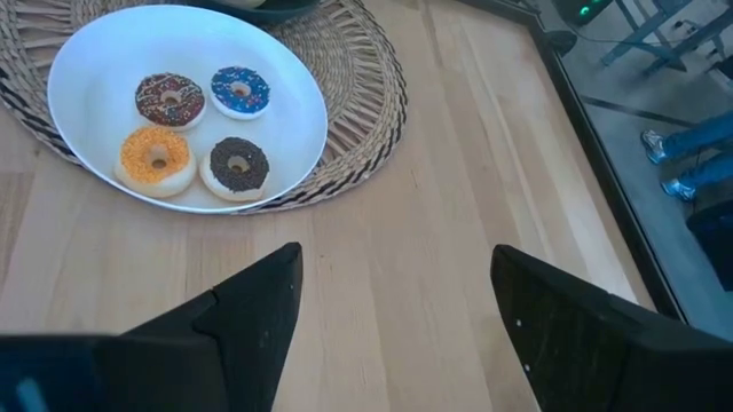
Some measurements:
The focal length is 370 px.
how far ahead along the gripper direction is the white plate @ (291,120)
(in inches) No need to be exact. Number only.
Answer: 10
